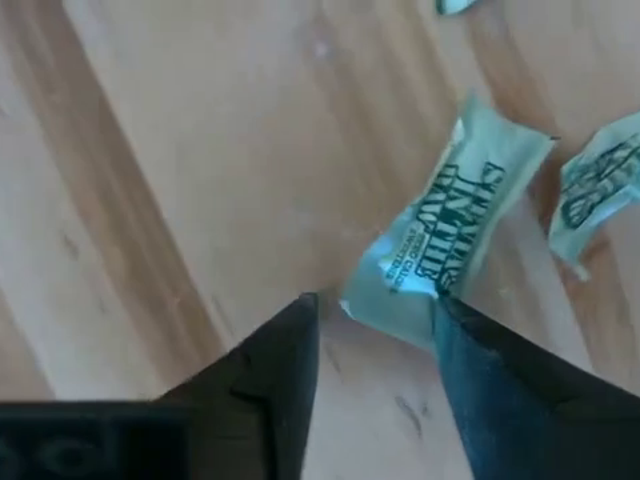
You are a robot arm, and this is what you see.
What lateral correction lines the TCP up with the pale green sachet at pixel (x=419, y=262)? Right 0.9 centimeters
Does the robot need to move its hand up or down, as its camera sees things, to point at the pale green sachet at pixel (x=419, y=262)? Up
